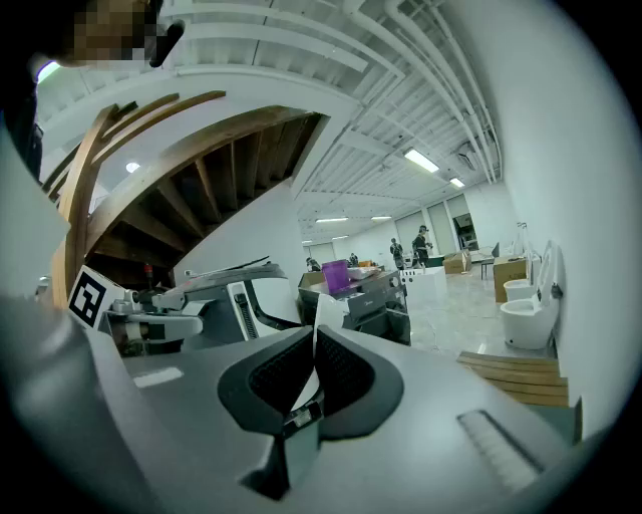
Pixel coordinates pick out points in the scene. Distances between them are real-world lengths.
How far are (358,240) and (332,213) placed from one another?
1608mm

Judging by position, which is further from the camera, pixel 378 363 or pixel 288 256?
pixel 288 256

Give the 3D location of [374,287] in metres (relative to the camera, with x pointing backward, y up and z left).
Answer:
(-0.867, -0.208, -0.330)

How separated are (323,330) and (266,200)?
90.46 inches

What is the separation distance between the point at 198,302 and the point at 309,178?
226.6 centimetres

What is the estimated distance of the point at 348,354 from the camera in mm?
67

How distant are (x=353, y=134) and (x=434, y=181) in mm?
3290

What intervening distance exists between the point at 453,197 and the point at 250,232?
20.311 ft

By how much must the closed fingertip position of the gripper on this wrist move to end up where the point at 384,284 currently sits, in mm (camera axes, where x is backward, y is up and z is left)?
(-801, -148, -419)

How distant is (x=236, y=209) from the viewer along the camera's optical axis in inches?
70.47

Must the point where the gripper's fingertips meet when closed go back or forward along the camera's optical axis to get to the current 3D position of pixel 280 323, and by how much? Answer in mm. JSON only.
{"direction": "forward", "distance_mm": 605}

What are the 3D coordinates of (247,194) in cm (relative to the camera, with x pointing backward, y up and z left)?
(-178.1, 75.9, 93.6)

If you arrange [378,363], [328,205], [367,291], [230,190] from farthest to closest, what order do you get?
[328,205], [230,190], [367,291], [378,363]

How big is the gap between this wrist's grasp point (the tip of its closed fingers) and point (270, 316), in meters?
0.677

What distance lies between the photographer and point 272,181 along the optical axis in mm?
2073

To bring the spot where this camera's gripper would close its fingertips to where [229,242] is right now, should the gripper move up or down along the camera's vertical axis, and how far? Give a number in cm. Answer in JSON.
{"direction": "up", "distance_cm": 18.6}

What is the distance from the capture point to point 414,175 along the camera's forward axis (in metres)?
3.005

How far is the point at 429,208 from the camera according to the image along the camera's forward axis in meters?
4.701

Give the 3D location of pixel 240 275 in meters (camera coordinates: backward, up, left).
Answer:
(-0.664, -0.107, 0.375)

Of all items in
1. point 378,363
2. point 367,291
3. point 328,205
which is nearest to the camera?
point 378,363

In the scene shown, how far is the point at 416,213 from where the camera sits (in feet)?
15.840

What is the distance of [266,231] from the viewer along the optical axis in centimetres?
205.1

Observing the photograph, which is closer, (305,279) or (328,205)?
(305,279)

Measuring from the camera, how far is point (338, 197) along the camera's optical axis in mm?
3623

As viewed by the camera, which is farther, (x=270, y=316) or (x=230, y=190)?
(x=230, y=190)

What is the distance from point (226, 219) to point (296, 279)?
1.290 metres

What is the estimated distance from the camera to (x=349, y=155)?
216.3cm
